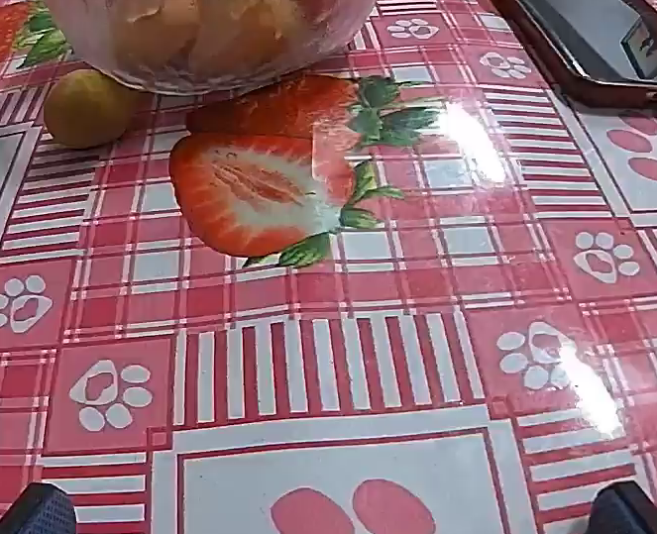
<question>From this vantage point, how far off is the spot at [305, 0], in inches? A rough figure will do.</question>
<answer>7 inches.</answer>
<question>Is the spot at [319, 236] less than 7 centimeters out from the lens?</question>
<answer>No.</answer>
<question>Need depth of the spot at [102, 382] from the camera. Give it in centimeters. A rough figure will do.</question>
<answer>13 centimeters.</answer>
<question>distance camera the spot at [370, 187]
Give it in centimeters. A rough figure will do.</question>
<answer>17 centimeters.</answer>
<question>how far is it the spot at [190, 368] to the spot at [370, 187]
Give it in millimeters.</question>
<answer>71 millimeters.</answer>
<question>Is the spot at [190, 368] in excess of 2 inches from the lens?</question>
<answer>Yes.</answer>
